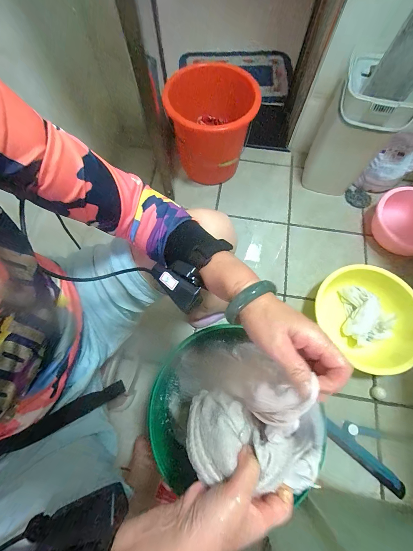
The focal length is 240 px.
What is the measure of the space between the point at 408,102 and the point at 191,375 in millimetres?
895

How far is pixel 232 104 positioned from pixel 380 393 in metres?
1.081

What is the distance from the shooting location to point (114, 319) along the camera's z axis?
472mm

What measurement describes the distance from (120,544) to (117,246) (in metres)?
0.367

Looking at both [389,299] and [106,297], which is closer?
[106,297]

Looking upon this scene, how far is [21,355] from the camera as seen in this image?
0.837ft

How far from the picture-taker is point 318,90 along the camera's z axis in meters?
0.881

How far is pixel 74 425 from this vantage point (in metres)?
0.401

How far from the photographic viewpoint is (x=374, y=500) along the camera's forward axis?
2.154 ft

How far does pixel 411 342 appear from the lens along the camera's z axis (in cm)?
70.6

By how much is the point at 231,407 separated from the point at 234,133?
32.54 inches

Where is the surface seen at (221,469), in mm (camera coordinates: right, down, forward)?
(16, 210, 257)

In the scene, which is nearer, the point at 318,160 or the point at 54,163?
the point at 54,163

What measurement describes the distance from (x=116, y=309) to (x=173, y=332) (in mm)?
399

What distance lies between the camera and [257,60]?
4.317 feet

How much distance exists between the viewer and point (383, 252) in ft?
3.037

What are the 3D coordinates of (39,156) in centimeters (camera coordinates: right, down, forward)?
(-15.5, -11.0, 22.0)

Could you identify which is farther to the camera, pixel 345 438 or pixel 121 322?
pixel 345 438

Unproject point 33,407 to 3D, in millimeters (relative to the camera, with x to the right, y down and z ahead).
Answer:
(-242, 185, 333)

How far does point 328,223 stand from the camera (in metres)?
0.966

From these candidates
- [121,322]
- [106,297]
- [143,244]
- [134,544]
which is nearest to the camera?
[134,544]

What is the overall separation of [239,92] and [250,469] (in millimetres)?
990

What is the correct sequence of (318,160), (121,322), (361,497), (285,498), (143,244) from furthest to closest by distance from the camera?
1. (318,160)
2. (361,497)
3. (121,322)
4. (143,244)
5. (285,498)
